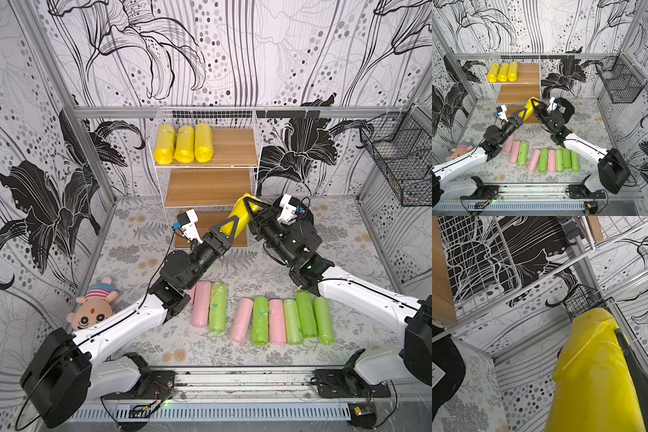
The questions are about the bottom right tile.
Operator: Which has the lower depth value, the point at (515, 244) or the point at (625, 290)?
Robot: the point at (515, 244)
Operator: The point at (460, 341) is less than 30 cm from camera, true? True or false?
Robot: false
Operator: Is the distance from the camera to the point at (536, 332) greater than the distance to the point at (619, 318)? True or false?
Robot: true
